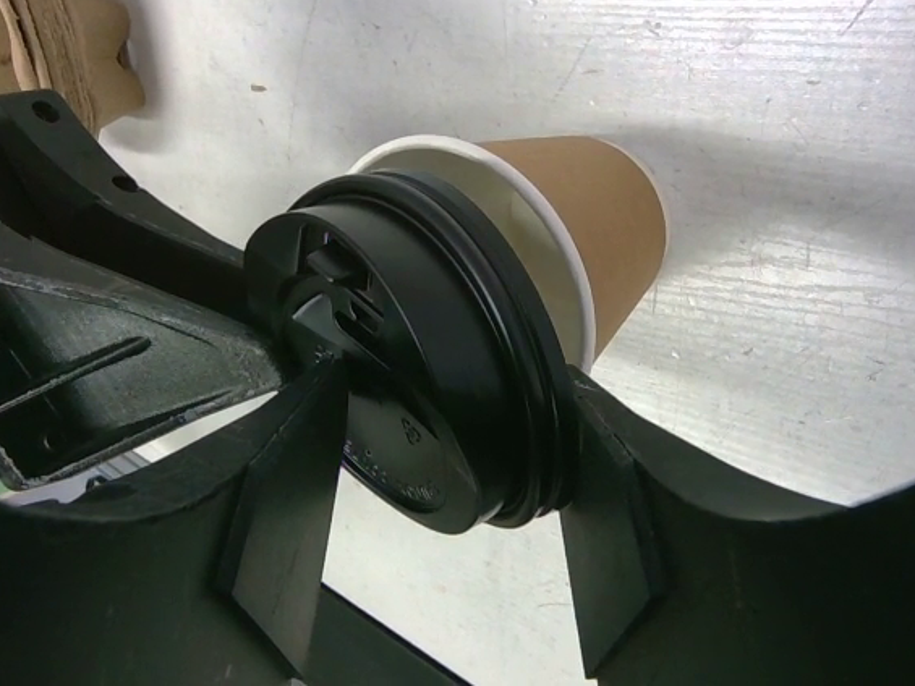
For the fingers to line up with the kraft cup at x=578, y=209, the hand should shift 0.032 meters to the right.
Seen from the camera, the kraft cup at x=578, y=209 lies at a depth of 0.156 meters.
